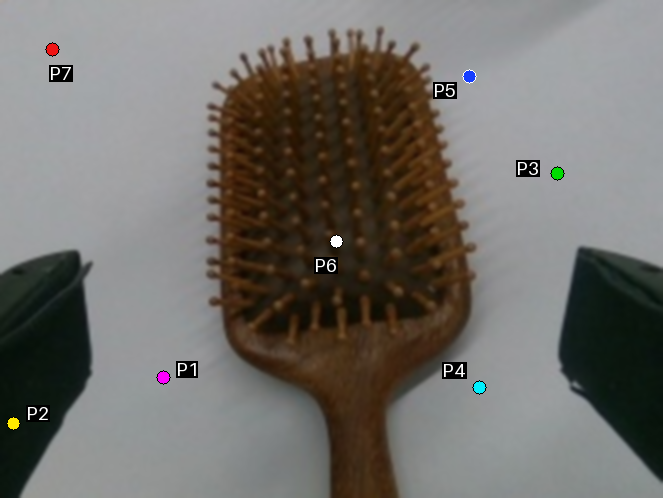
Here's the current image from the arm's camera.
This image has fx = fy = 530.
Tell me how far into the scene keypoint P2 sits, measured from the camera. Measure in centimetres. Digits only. 6.6
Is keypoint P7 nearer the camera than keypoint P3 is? No.
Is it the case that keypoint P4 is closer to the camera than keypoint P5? Yes.
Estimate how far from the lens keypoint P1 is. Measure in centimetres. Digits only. 18.6
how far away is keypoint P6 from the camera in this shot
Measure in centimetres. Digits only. 16.9
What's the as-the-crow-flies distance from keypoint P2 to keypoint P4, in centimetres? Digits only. 14.1
